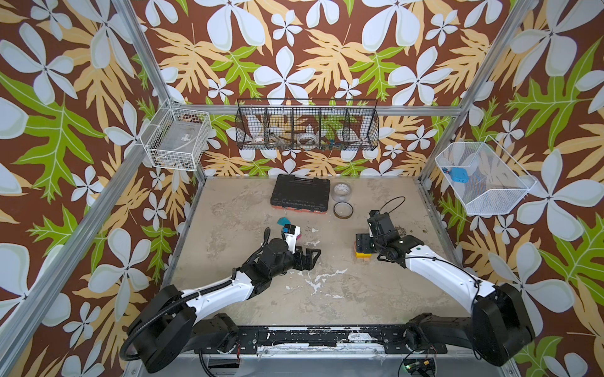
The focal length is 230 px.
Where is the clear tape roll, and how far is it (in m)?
(341, 192), 1.164 m
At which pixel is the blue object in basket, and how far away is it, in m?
(458, 174), 0.873 m
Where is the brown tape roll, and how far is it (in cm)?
(342, 210), 109.3 cm
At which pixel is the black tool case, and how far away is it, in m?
(309, 195), 1.087 m
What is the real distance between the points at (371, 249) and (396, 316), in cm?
26.5
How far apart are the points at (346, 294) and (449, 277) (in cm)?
43.2
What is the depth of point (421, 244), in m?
0.597
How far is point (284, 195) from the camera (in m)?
1.083
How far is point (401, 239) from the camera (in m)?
0.629
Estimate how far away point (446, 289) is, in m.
0.504
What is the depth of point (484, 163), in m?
0.841
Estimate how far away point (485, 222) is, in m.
0.844
